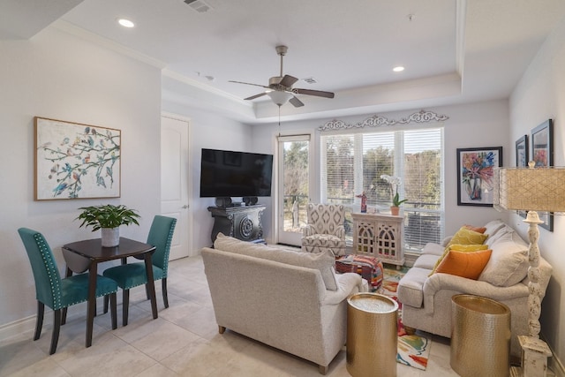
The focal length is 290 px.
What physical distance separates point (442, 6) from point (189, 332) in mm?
3705

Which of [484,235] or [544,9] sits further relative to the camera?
[484,235]

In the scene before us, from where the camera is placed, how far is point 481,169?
440 cm

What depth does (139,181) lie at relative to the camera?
3613 mm

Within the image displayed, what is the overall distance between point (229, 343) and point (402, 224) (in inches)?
128

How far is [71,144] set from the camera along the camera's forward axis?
2.99 meters

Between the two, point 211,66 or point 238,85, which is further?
point 238,85

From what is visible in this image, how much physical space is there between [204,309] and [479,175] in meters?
4.30

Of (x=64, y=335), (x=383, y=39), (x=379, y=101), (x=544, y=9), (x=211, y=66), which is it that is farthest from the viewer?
(x=379, y=101)

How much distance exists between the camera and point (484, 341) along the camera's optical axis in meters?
2.05

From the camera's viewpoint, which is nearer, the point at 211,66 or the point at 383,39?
the point at 383,39

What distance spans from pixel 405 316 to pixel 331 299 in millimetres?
1031

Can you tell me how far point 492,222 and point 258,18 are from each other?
381 centimetres

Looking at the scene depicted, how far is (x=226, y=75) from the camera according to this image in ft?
14.0

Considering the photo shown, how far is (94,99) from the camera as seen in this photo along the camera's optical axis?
3.17 m

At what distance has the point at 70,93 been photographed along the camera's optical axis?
117 inches

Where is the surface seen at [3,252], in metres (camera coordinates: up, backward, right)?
(-0.57, -2.58, -2.46)

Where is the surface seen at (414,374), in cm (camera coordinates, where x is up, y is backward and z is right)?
(-137, -215, 97)

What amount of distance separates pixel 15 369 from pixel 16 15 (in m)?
2.72

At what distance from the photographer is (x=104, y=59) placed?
10.6 feet

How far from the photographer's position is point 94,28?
118 inches

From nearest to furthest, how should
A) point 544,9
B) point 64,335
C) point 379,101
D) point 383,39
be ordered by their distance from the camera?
point 544,9 < point 64,335 < point 383,39 < point 379,101

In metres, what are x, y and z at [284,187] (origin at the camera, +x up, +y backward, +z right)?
(0.02, -6.35, 0.05)
